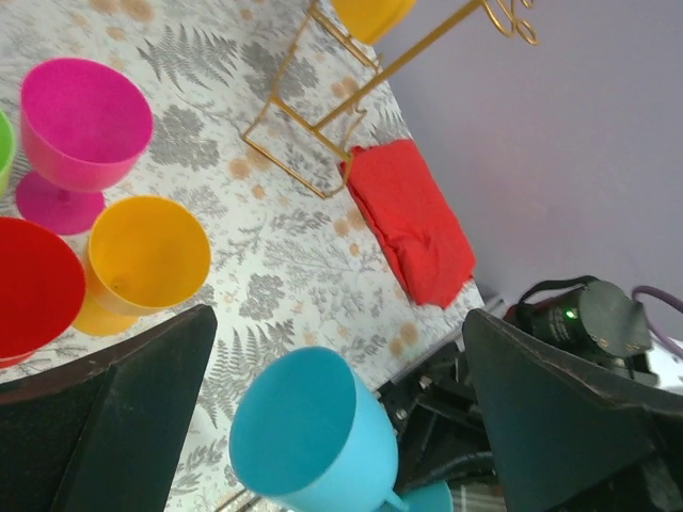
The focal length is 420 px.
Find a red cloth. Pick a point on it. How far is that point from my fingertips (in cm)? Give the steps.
Where the fingertips would meet: pixel (333, 313), depth ≈ 14.9 cm
Red cloth: pixel (397, 194), depth ≈ 70.4 cm
Forward = object depth − fingertip depth = 70.4 − 14.9 = 55.5 cm
Right of the fingertips ≈ 9.5 cm
Down from the fingertips ≈ -13.2 cm
Distance = √(forward² + right² + down²) = √(55.5² + 9.5² + (-13.2)²) = 57.8 cm
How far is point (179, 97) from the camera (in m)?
0.530
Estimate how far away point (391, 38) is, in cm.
86.3
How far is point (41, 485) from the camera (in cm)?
6.7
